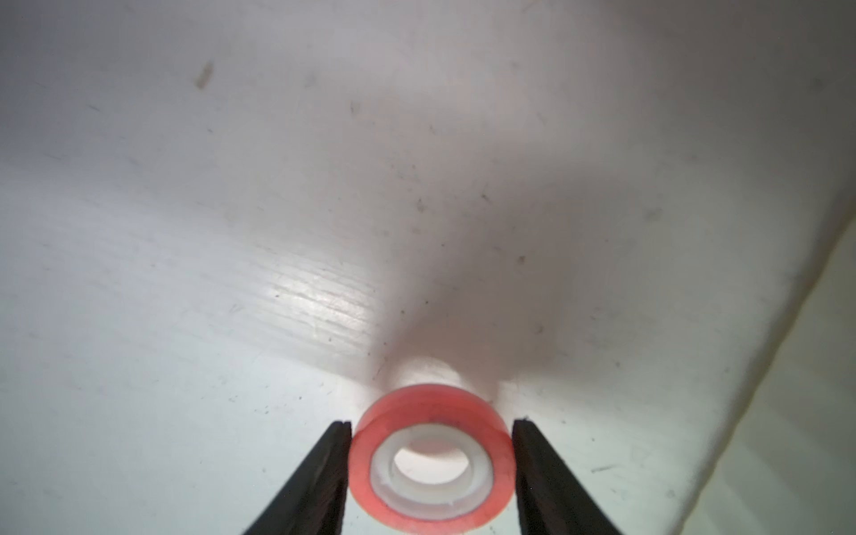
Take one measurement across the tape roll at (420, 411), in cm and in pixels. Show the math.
Physical size ≈ 4.7 cm
Edge pixels: (349, 459), (514, 459)
Apparent size = 514 - 349 = 165 px
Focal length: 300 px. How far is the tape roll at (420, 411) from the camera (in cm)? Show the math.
Depth = focal length * physical size / apparent size = 300 * 4.7 / 165 = 8.5 cm
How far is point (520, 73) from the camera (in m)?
0.080
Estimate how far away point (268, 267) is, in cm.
9.7
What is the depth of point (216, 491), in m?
0.126
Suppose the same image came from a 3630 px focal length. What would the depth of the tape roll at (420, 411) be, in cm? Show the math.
Depth = focal length * physical size / apparent size = 3630 * 4.7 / 165 = 103.4 cm
